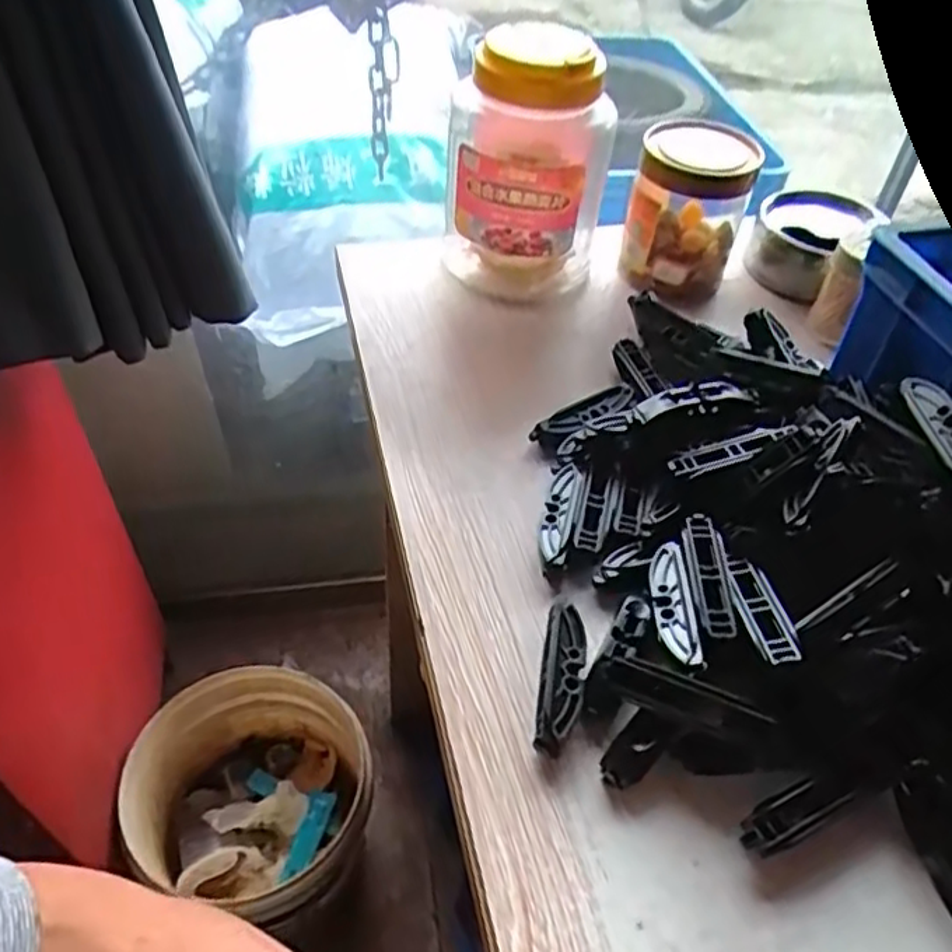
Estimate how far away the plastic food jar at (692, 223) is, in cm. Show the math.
Endpoints: (716, 121), (657, 294)
Actual size ~ 14.0 cm
Apparent size = sqrt((716 - 657)**2 + (294 - 121)**2) = 183 px
Focal length ~ 780 px
Depth = focal length * actual size / apparent size = 780 * 14.0 / 183 = 59.7 cm
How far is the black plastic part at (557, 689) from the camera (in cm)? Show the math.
Endpoints: (570, 603), (554, 757)
Actual size ~ 7.3 cm
Apparent size = sqrt((570 - 554)**2 + (757 - 603)**2) = 155 px
Depth = focal length * actual size / apparent size = 780 * 7.3 / 155 = 36.7 cm
